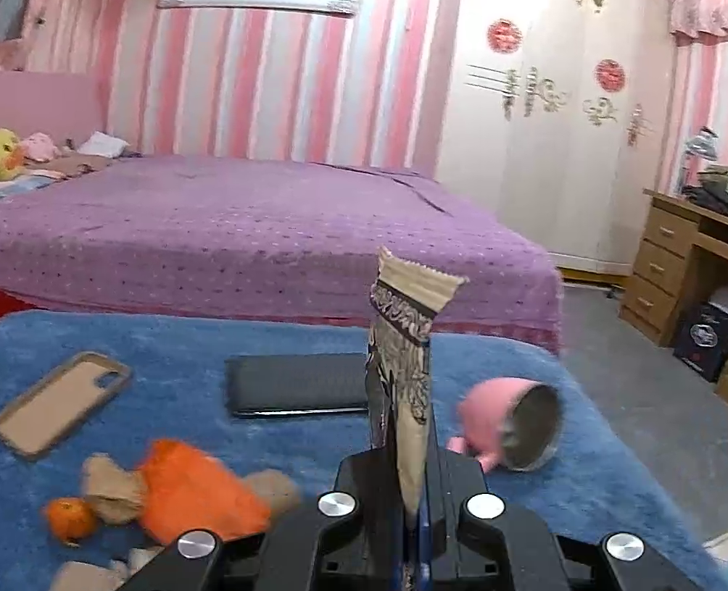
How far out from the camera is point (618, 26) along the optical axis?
2.105 m

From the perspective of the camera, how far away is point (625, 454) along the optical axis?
1.211ft

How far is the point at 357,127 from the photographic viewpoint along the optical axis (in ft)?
9.216

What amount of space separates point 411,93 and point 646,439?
2.473m

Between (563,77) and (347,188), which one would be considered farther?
(563,77)

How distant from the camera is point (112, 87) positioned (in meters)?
2.473

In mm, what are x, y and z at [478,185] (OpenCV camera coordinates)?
(637, -622, 2415)

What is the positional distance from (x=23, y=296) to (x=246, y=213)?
0.686m

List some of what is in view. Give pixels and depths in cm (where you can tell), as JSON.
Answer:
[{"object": "tall patterned snack wrapper", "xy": [407, 341]}, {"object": "black phone", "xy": [298, 384], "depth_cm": 42.1}, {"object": "wooden desk", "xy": [715, 269], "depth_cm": 169.5}, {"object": "orange plastic scrap", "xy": [200, 489], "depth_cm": 25.2}, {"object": "tan phone case", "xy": [62, 403], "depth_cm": 34.5}, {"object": "small orange fruit", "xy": [71, 518], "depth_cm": 22.6}]

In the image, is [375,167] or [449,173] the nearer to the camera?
[449,173]

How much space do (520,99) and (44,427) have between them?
8.418 ft

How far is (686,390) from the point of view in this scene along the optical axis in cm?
149.5

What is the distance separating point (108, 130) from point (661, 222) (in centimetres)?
344.2

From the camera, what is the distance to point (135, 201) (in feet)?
4.098

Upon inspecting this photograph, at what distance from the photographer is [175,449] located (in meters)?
0.286

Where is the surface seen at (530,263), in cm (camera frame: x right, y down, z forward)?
(43.1, -8.6, 111.1)

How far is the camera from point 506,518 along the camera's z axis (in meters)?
0.069

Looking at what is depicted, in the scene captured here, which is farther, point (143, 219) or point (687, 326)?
point (687, 326)
